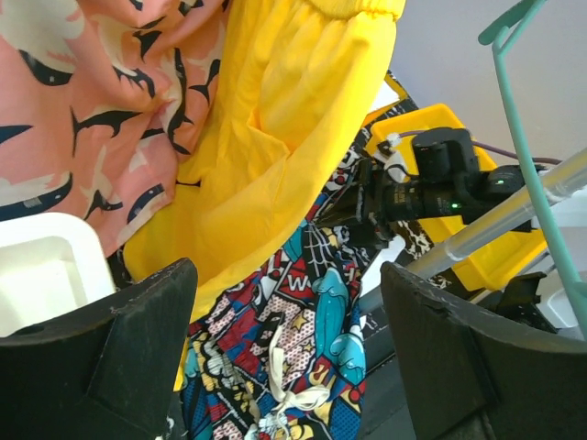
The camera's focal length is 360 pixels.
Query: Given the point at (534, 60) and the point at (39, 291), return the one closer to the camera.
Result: the point at (39, 291)
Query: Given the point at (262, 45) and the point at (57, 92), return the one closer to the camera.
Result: the point at (262, 45)
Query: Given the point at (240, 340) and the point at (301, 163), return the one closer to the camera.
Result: the point at (301, 163)
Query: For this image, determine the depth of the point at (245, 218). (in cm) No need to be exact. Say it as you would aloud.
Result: twenty-four centimetres
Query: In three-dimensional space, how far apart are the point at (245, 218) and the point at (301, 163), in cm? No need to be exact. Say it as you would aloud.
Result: eight centimetres
